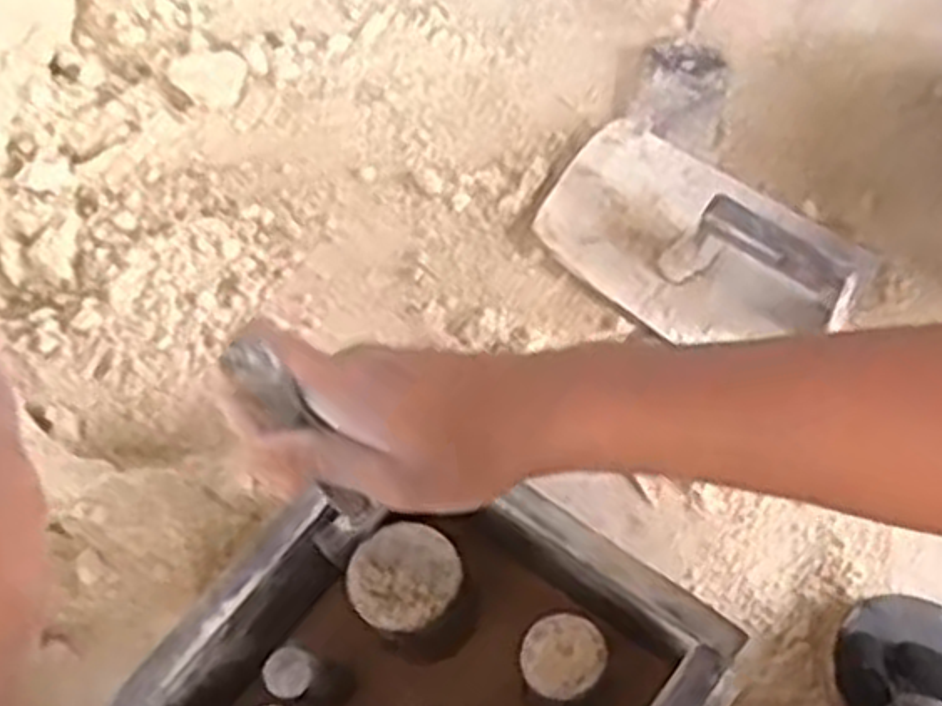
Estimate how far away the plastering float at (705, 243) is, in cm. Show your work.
Edge pixels: (560, 174), (839, 330)
Physical size ≈ 21.9 cm
Apparent size = √((839 - 560)² + (330 - 174)²) = 320 px
Focal length ≈ 1180 px
Depth = focal length × physical size / apparent size = 1180 × 21.9 / 320 = 80.8 cm
